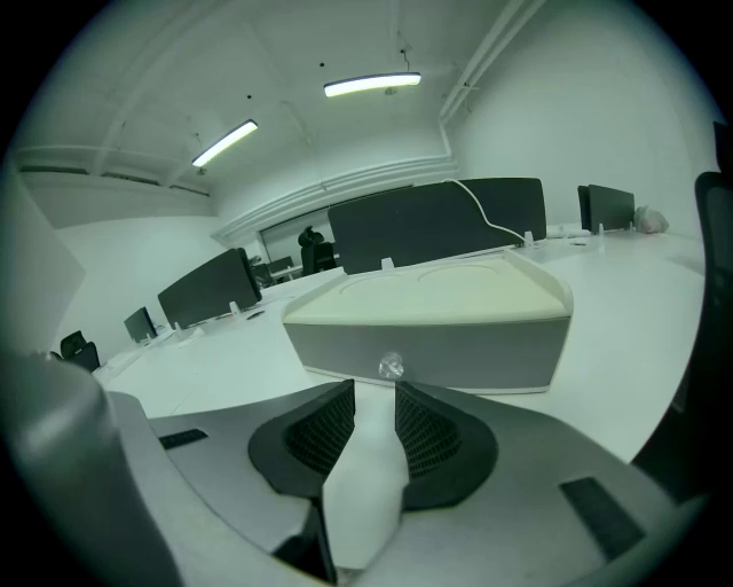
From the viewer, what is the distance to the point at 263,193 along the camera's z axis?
291.9 cm

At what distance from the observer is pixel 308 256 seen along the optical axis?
1.50 m

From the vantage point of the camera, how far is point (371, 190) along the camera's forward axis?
3.19 metres

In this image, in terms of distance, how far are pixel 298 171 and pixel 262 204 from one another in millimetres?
958

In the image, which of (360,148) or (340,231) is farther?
(360,148)

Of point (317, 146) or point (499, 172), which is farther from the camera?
point (317, 146)

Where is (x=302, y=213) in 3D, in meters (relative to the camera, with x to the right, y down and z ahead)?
(-1.443, -1.824, 3.387)

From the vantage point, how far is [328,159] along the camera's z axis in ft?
8.96

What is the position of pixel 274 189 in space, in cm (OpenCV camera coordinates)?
(-193.4, -219.9, 290.6)

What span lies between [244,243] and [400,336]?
15.007 feet

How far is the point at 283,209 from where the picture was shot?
3051 millimetres

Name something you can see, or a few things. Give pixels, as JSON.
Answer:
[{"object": "box", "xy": [430, 297]}, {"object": "small clear knob", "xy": [389, 368]}]

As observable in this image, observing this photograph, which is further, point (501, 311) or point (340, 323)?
point (340, 323)

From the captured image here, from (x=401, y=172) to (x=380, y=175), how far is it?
1.249ft

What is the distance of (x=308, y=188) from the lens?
263.1 cm

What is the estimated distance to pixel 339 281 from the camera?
0.25 metres

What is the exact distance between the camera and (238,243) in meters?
3.38

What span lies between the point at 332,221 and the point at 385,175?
3116mm
